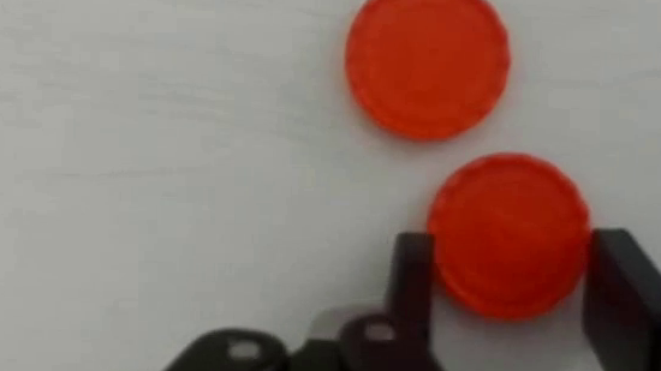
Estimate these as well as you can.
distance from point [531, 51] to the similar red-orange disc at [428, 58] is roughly 0.9 inches
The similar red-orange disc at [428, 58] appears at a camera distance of 6.6 inches.
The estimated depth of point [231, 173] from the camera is 6.7 inches.
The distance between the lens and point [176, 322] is 6.7 inches.
